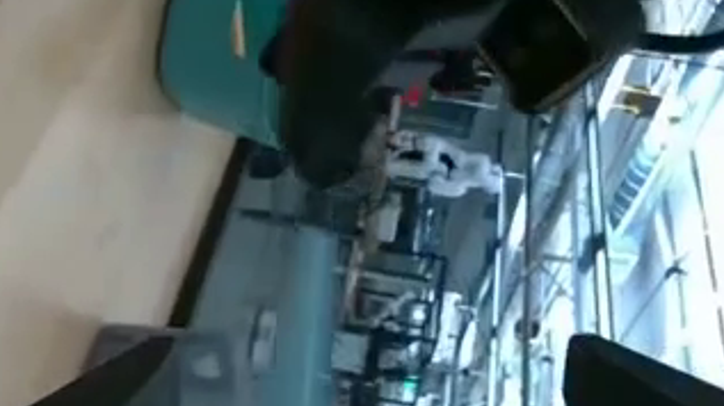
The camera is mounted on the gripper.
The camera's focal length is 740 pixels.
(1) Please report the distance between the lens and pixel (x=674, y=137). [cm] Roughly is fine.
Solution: 452
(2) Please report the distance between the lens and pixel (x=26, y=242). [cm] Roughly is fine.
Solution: 35
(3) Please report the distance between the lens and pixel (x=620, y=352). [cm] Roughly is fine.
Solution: 10
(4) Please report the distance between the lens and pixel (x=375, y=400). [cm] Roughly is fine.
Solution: 416
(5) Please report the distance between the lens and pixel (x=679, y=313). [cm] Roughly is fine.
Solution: 426
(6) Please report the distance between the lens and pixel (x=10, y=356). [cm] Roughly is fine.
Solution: 35
